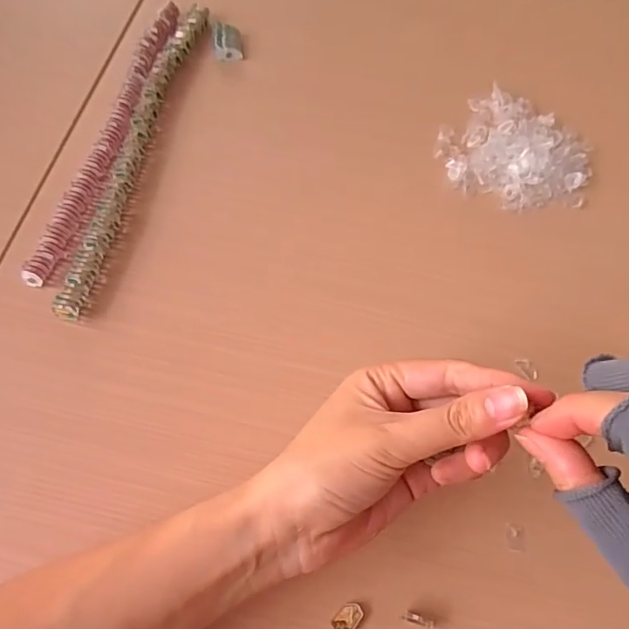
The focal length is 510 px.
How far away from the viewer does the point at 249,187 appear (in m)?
0.375

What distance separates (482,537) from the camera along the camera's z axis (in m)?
0.265

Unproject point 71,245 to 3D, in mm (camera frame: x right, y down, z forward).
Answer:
(-159, -44, 338)

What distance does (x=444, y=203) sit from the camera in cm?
37.9

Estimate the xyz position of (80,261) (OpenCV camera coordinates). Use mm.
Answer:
(-146, -32, 323)

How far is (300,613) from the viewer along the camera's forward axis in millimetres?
237

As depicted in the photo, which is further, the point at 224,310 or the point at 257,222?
the point at 257,222

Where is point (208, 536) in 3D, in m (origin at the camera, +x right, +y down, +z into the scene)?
(-0.044, 0.093, 0.204)

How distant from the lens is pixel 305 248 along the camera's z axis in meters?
0.359

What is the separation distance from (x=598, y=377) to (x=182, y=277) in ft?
0.804

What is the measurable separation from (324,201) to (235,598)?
265 mm

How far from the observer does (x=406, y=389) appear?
23.5 cm

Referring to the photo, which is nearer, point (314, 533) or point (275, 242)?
point (314, 533)

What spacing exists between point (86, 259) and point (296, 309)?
13.4 centimetres

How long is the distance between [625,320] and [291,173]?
0.808ft

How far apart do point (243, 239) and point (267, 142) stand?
0.089 m

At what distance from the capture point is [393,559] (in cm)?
25.4

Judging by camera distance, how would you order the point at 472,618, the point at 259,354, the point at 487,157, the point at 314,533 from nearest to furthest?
the point at 314,533 → the point at 472,618 → the point at 259,354 → the point at 487,157

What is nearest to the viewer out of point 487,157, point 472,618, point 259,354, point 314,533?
point 314,533

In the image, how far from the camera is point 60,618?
18.4 centimetres

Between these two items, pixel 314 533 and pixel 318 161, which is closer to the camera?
pixel 314 533

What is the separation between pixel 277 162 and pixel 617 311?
25.3cm

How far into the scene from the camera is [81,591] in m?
0.192
